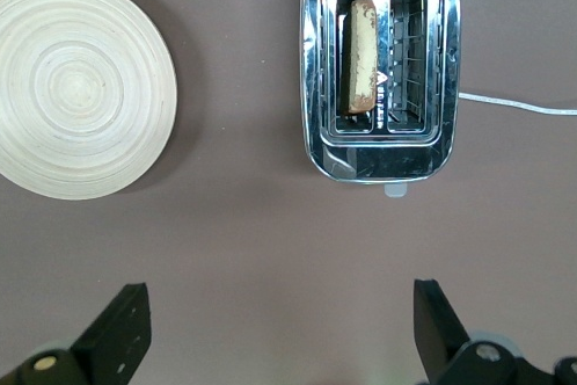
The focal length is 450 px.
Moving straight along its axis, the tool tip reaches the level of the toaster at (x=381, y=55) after 0.282 m.
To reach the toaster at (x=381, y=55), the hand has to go right.
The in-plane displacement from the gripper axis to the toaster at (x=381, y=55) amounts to 0.081 m to the right and 0.096 m up.
